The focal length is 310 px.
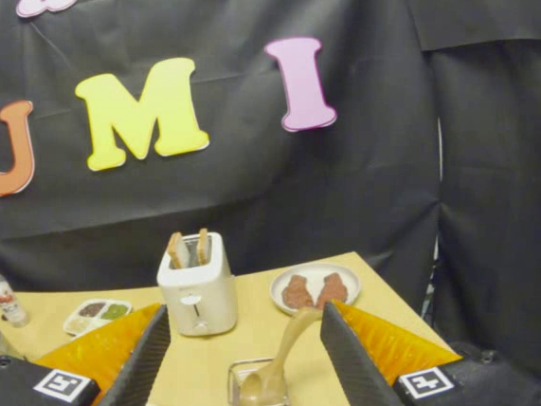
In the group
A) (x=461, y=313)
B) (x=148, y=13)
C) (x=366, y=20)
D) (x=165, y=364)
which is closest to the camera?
(x=165, y=364)

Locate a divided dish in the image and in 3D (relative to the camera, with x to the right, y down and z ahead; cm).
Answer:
[98, 312], at (-42.1, 31.8, 62.9)

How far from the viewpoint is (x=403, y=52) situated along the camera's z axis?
33.11 inches

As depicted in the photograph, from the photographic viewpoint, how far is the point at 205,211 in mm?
858

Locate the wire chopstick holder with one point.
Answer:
[259, 402]

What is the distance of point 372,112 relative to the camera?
889 mm

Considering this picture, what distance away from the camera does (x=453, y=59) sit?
2.459ft

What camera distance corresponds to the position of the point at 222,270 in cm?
55.7

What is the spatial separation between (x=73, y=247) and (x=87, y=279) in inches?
5.09

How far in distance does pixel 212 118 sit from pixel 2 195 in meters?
0.74

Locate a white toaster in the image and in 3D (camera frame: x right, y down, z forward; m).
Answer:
[198, 287], at (-0.127, 0.175, 0.520)

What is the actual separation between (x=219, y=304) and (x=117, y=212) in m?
0.47

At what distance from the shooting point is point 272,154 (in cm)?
85.7

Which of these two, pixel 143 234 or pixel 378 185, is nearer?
pixel 143 234

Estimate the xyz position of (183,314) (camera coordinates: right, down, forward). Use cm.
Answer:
(-16.1, 24.4, 53.2)

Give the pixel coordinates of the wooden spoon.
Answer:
[280, 359]

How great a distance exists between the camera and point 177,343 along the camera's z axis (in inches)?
21.27

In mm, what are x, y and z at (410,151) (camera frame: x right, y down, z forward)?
(471, -188, 929)

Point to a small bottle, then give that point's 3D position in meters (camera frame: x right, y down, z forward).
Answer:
(4, 296), at (-0.640, 0.275, 0.498)

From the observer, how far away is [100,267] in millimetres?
821

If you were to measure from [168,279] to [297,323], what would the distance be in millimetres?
272

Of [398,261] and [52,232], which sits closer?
[52,232]
